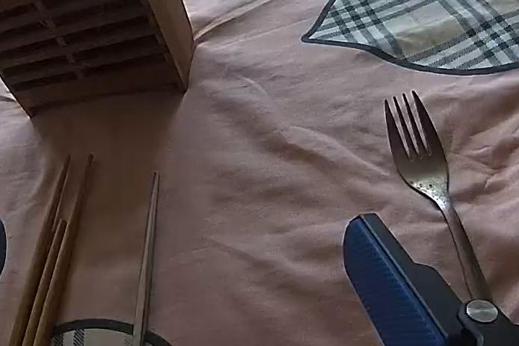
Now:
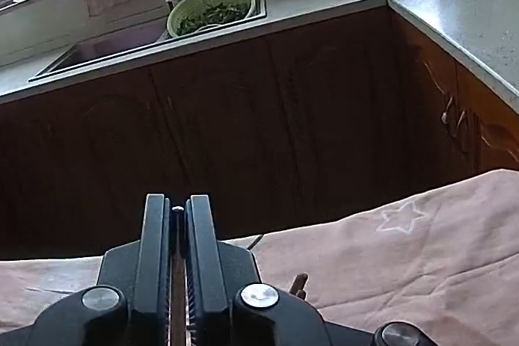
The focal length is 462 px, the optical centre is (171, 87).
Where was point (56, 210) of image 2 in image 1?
hidden
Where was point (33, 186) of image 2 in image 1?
out of view
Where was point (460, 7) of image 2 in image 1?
out of view
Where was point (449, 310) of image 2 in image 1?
out of view
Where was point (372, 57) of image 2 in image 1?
out of view
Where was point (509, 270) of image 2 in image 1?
out of view
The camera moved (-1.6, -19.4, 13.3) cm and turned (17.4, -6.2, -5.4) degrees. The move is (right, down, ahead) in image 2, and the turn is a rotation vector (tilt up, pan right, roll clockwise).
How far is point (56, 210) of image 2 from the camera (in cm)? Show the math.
Match in image 1: hidden, so can't triangulate
Estimated depth ≈ 148.5 cm
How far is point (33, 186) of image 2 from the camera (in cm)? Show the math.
Match in image 1: out of view, so can't triangulate
Estimated depth ≈ 147.3 cm
